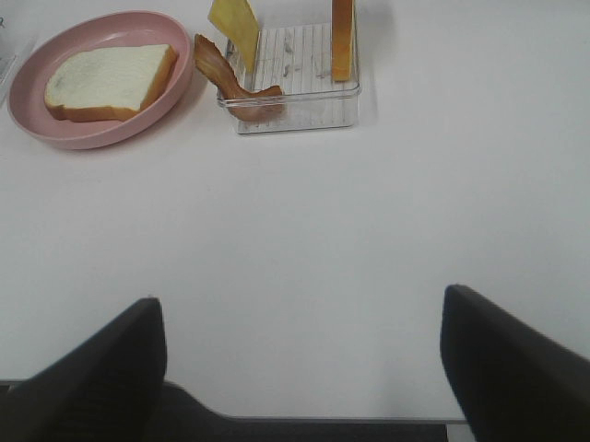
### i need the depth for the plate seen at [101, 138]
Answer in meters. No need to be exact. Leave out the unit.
0.45

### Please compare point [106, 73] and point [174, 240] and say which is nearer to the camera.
point [174, 240]

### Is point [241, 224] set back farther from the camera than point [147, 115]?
no

